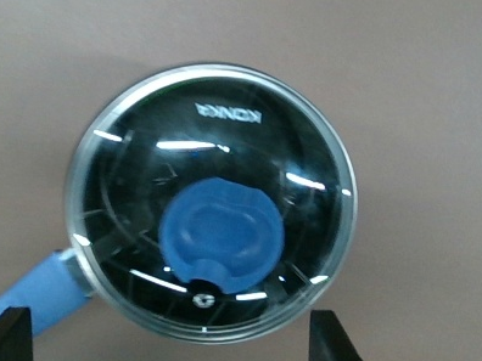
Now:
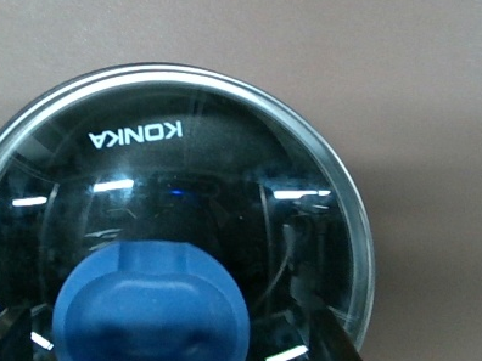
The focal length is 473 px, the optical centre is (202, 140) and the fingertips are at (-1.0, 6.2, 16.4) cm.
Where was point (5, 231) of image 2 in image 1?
[123, 153]
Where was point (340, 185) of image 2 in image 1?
[345, 185]
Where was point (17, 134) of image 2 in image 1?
[145, 89]
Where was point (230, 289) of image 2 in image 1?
[277, 225]
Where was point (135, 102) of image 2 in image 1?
[233, 90]
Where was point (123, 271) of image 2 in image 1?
[216, 197]
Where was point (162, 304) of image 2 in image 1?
[232, 224]
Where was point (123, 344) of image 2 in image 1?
[202, 241]
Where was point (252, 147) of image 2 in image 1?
[299, 143]
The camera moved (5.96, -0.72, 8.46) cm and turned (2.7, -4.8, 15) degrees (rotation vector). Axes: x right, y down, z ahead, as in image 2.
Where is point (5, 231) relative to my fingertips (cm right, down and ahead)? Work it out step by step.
In image 1: (123, 153)
Lens distortion: small
Corrected for the turn = (123, 153) rotated by (-2.7, 4.8, -15) degrees = (172, 190)
Parallax in x = 172 - 5 = 167 px
Pixels from centre = 172 - 202 = -30 px
Depth = (focal length * move right - pixels from centre * move ahead) / parallax = (473 * 5.96 - (-30) * 8.46) / 167 = (2819.08 - (-253.8)) / 167 = 3072.88 / 167 = 18.4 cm
Right of the camera = (x - centre x) * depth / focal length = (5 - 202) * 18.4 / 473 = -7.7 cm
Down from the camera = (y - centre y) * depth / focal length = (231 - 140) * 18.4 / 473 = 3.5 cm
From the fingertips = (right, down, depth) - fingertips = (-7.7, 3.5, 18.4) - (-1.0, 6.2, 16.4) = (-6.7, -2.7, 2.0) cm
Between the fingers? no
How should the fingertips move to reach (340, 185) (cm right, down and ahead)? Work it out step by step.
In image 1: (345, 185)
Lens distortion: small
Corrected for the turn = (345, 185) rotated by (-2.7, 4.8, -15) degrees = (400, 164)
Parallax in x = 400 - 340 = 60 px
Pixels from centre = 400 - 202 = 198 px
Depth = (focal length * move right - pixels from centre * move ahead) / parallax = (473 * 5.96 - 198 * 8.46) / 60 = (2819.08 - 1675.08) / 60 = 1144 / 60 = 19.1 cm
Right of the camera = (x - centre x) * depth / focal length = (340 - 202) * 19.1 / 473 = 5.6 cm
Down from the camera = (y - centre y) * depth / focal length = (185 - 140) * 19.1 / 473 = 1.8 cm
From the fingertips = (right, down, depth) - fingertips = (5.6, 1.8, 19.1) - (-1.0, 6.2, 16.4) = (6.6, -4.4, 2.7) cm
Between the fingers? no
